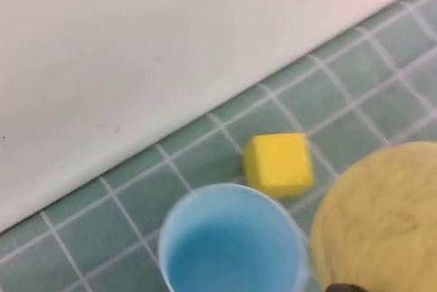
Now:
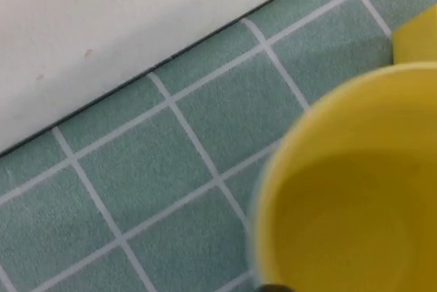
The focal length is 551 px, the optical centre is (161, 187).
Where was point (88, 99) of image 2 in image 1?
[65, 197]
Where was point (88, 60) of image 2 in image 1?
[65, 172]
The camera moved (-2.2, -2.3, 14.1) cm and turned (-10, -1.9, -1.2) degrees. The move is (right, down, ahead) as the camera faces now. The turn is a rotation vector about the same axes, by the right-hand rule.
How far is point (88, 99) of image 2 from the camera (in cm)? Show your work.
Same point in image 1: (65, 197)
Lens distortion: small
With the camera's turn undone = (65, 197) rotated by (10, 1.9, 1.2) degrees = (84, 98)
Parallax in x = 84 − 88 = -4 px, too small to triangulate
Estimated depth ≈ 27.9 cm
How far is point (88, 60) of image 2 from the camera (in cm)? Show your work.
Same point in image 1: (65, 172)
Lens distortion: small
With the camera's turn undone = (65, 172) rotated by (10, 1.9, 1.2) degrees = (83, 73)
Parallax in y = 73 − 60 = 13 px
Pixels from centre = 73 − 187 = -114 px
Depth = (focal length × move down − pixels from centre × move ahead) ÷ parallax = (551 × (-2.3) − (-114) × 14.1) ÷ 13 = (-1267.3 − (-1607.4)) ÷ 13 = 340.1 ÷ 13 = 26.2 cm
